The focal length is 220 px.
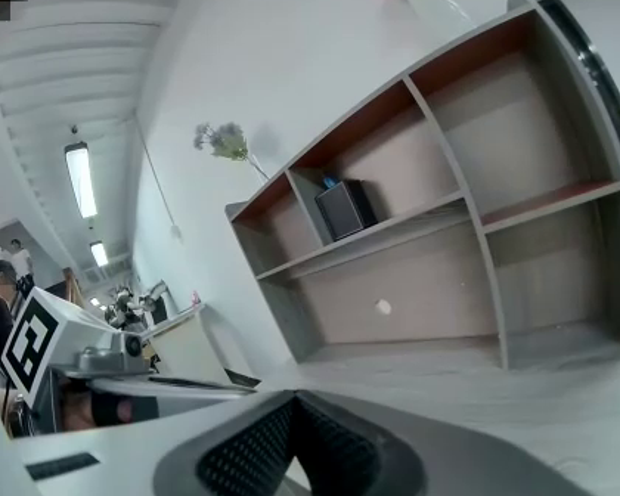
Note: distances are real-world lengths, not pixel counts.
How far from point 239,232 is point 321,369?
37.2cm

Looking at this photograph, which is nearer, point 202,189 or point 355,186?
point 355,186

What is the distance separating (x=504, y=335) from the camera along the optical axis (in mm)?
220

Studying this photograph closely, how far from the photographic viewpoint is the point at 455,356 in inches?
11.86

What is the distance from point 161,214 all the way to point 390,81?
1419 mm

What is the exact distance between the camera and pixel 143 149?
1.17m

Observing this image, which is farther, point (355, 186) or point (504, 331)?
point (355, 186)

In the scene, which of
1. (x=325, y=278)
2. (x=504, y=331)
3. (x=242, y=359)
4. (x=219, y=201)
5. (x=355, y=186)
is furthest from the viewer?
(x=242, y=359)

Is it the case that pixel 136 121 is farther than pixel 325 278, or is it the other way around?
pixel 136 121

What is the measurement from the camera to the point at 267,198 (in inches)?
18.74

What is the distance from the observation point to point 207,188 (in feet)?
2.63

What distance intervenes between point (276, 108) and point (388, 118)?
0.29m

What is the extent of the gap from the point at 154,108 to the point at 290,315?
4.096 ft

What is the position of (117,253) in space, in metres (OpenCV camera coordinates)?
(-2.511, -0.015, 2.382)

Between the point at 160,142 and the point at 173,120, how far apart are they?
22.8 centimetres

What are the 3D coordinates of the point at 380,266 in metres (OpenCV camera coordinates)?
(0.133, 0.033, 0.415)

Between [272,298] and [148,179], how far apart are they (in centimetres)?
131.0

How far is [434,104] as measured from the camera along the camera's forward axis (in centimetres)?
28.3

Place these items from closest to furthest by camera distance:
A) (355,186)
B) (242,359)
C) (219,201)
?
(355,186) < (219,201) < (242,359)

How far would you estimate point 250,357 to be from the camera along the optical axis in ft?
3.26

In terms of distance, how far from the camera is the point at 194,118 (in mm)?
731

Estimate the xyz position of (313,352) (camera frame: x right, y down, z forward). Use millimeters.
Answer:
(11, 271, 544)

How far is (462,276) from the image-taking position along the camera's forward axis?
321 mm
